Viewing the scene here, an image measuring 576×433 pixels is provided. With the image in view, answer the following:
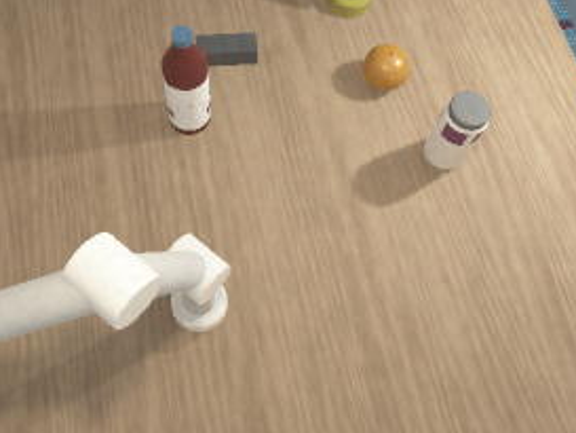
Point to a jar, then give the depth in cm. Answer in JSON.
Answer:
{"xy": [456, 129], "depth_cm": 99.0}

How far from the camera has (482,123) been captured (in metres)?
0.975

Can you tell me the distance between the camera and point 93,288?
0.572 metres

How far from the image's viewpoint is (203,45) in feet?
3.649

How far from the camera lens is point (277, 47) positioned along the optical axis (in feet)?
3.831

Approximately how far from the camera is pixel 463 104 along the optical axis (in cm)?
98.5

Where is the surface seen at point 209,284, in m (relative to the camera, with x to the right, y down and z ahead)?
(-0.092, 0.080, 0.781)

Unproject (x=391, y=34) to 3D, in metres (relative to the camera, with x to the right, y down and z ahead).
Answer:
(0.188, -0.330, 1.200)

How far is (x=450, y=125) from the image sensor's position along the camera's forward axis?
3.257 ft

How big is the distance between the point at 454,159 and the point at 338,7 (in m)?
0.356

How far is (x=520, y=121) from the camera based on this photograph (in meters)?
1.150

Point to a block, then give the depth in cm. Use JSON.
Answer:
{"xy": [228, 49], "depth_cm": 111.3}

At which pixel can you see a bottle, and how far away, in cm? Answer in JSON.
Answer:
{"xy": [186, 83], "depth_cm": 94.8}

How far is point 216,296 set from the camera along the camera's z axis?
948 mm
